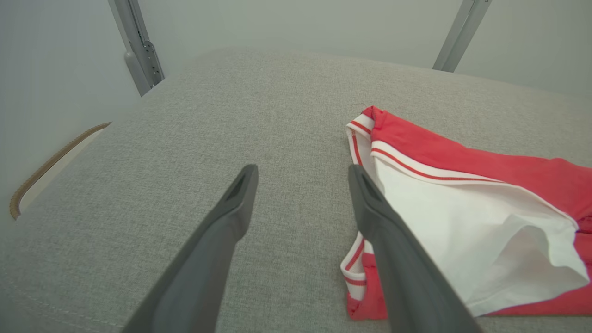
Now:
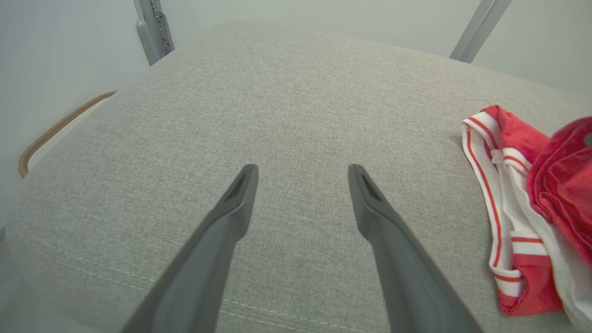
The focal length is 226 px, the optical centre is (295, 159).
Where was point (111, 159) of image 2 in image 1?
[94, 205]
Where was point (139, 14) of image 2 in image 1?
[126, 45]
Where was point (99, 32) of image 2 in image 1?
[87, 66]
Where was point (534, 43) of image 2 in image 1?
[515, 45]
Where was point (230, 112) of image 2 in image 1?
[213, 146]
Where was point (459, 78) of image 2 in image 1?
[441, 90]
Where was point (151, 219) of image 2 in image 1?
[134, 267]
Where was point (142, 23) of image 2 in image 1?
[130, 54]
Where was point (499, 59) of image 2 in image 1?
[482, 63]
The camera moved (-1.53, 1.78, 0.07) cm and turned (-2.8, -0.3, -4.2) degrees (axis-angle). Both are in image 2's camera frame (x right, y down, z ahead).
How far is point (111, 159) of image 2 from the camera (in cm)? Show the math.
Same point in image 1: (94, 205)
Lens distortion: too large to triangulate
Depth: about 18.8 cm
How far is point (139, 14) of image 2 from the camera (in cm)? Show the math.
Same point in image 1: (126, 45)
Lens distortion: too large to triangulate
Depth: about 64.9 cm
